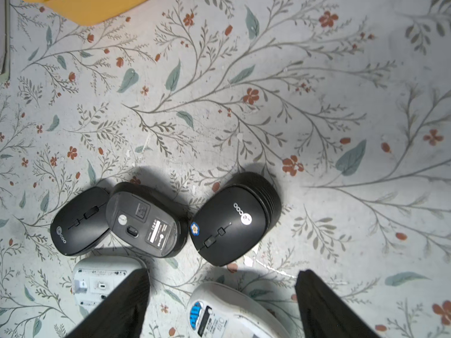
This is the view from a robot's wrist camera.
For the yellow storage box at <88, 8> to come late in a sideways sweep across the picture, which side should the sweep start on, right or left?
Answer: Right
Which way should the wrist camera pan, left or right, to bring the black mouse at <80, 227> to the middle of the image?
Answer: Left
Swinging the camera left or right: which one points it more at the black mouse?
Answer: Left
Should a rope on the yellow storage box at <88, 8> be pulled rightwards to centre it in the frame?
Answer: Yes
